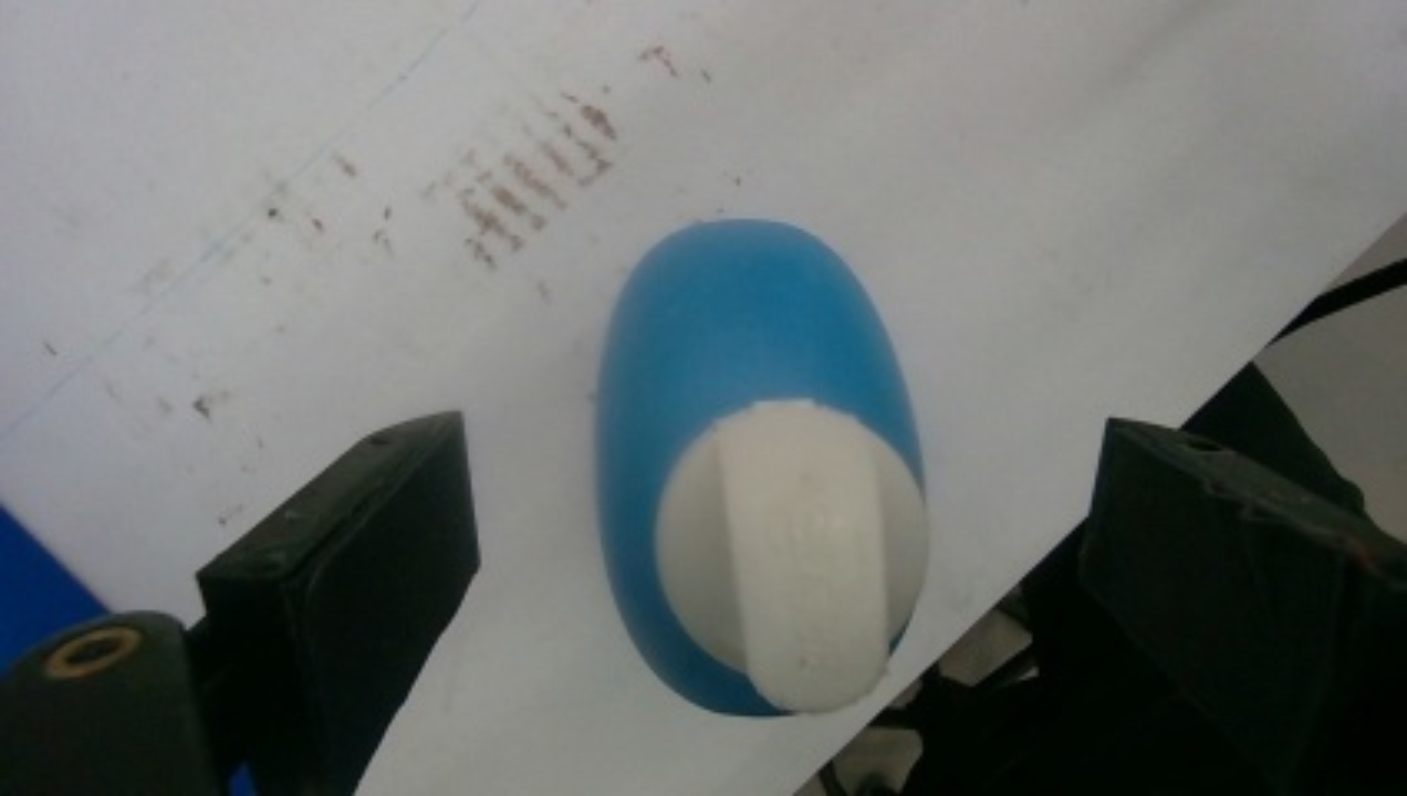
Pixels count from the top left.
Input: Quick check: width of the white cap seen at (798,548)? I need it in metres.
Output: 0.031 m
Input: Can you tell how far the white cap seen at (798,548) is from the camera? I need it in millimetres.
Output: 76 mm
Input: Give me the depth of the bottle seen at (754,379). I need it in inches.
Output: 3.8 in
